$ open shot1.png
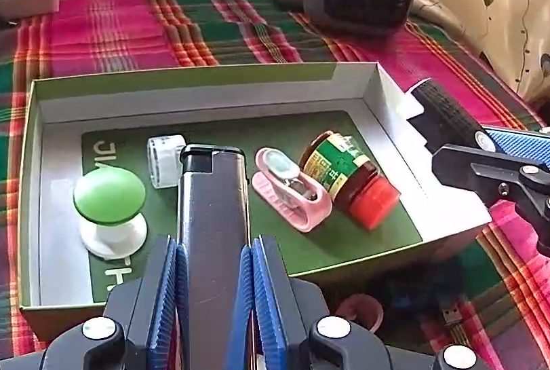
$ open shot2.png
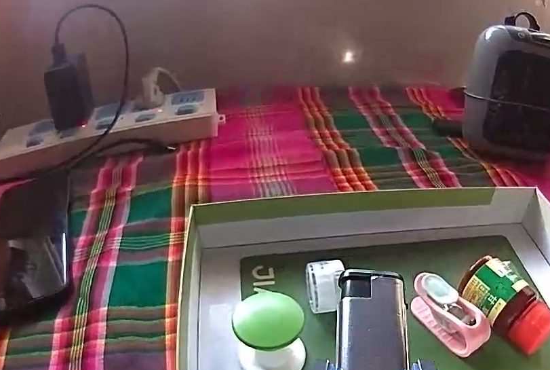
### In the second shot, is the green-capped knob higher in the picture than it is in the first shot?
no

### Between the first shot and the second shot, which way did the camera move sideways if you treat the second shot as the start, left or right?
right

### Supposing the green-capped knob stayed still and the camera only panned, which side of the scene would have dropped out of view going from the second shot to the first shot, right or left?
left

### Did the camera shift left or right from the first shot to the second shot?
left

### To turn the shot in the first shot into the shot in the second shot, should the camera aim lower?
no

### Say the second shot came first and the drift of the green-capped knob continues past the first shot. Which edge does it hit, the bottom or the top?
the top

